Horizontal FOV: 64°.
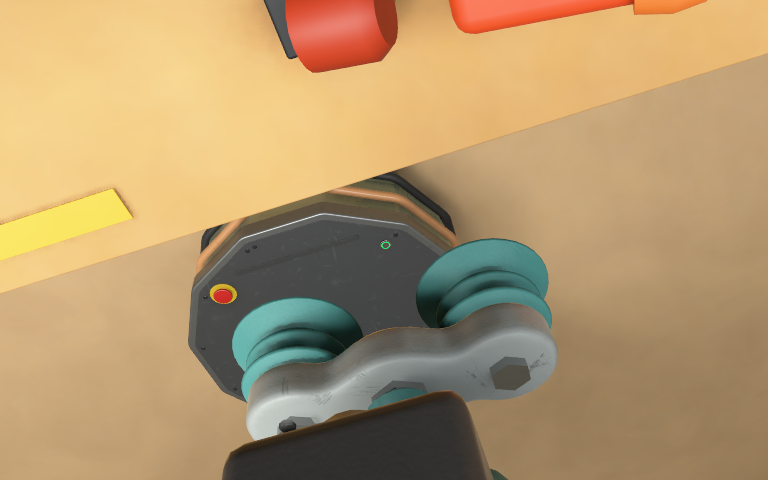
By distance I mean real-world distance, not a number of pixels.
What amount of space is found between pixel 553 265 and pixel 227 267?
80.1 cm

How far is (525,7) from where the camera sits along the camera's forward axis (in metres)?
0.211

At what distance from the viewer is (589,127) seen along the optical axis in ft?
4.161

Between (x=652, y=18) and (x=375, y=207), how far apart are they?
0.782 meters

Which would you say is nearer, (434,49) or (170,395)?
(434,49)

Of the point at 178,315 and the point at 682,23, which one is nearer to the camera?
the point at 682,23

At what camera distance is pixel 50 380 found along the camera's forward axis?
1555 mm

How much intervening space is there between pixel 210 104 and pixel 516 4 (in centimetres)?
19.0

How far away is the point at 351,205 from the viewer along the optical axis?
1060 millimetres

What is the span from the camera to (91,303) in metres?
1.418

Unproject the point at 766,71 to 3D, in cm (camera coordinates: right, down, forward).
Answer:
(76.6, -33.7, 123.1)

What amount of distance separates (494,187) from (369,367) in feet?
4.067

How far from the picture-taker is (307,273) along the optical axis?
1098mm

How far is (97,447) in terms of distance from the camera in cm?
173.4

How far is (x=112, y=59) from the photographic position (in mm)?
319

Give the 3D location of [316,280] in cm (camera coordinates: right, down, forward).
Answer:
(-12.2, 7.3, 111.0)

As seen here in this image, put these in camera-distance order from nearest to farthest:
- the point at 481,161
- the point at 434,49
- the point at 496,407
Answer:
the point at 434,49 < the point at 481,161 < the point at 496,407

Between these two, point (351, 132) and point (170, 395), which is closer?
point (351, 132)

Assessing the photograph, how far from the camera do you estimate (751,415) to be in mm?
1963

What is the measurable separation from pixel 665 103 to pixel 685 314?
2.162 ft

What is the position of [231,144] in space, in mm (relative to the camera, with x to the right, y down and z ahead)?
(-88, -55, 355)

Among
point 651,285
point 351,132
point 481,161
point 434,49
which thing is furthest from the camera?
point 651,285

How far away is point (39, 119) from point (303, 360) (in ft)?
0.902
